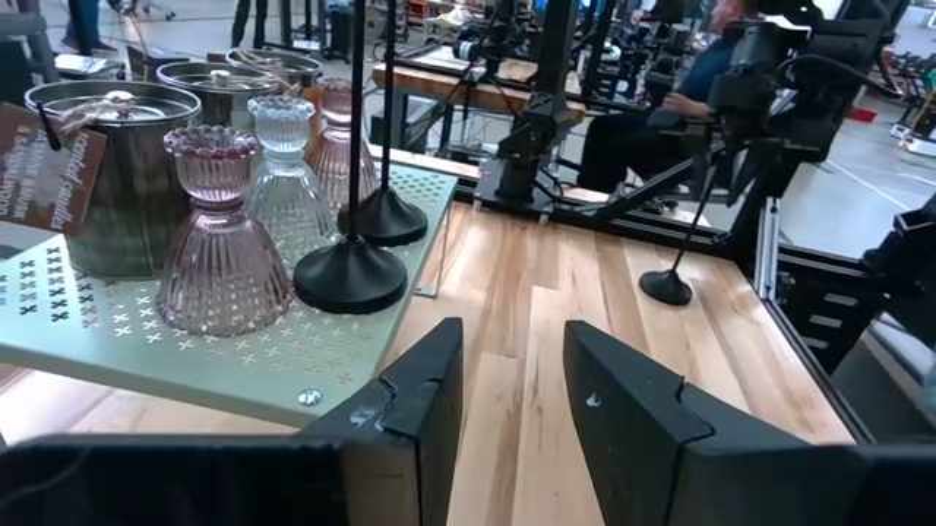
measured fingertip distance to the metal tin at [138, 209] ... 0.235 metres
